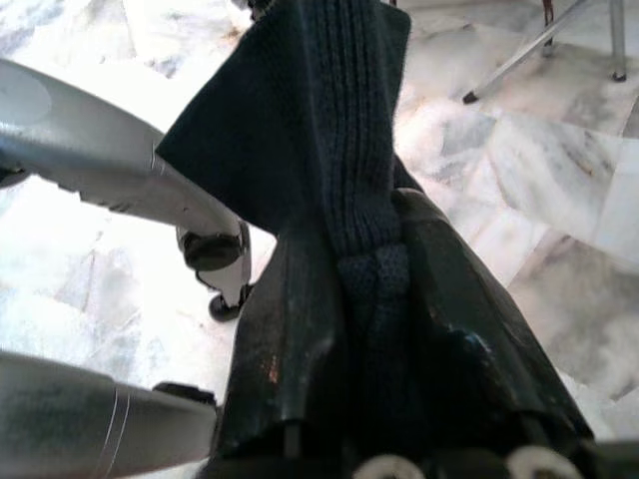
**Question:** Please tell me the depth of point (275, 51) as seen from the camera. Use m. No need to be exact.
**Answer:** 0.09 m.

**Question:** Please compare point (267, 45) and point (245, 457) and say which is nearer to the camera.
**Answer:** Point (245, 457).

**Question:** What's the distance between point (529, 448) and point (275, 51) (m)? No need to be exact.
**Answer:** 0.09 m.

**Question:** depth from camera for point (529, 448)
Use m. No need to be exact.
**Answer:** 0.06 m.

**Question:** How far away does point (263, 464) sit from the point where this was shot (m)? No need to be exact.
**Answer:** 0.06 m.

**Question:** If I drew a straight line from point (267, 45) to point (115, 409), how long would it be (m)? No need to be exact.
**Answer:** 0.33 m.

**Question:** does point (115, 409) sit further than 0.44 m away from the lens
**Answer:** No.

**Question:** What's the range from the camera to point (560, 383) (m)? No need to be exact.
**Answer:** 0.07 m.

